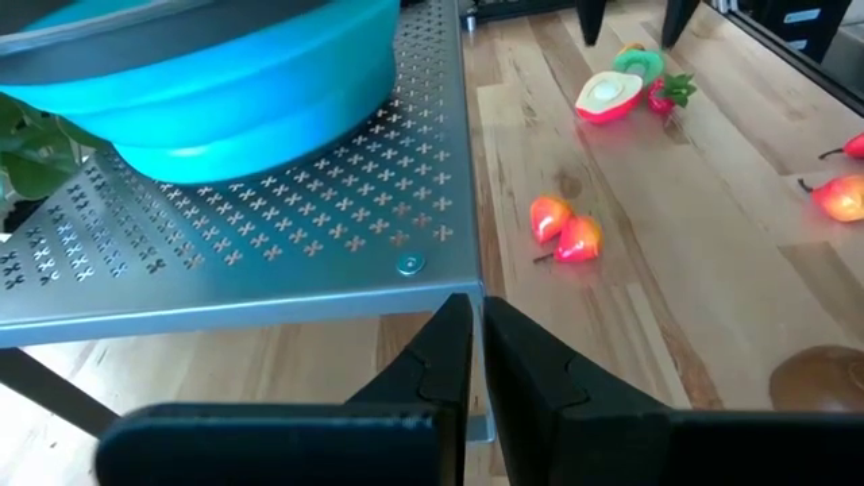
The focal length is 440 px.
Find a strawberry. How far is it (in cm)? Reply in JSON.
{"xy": [670, 89], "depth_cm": 40.7}
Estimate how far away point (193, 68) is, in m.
0.135
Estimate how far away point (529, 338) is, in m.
0.080
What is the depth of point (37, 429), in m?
0.285
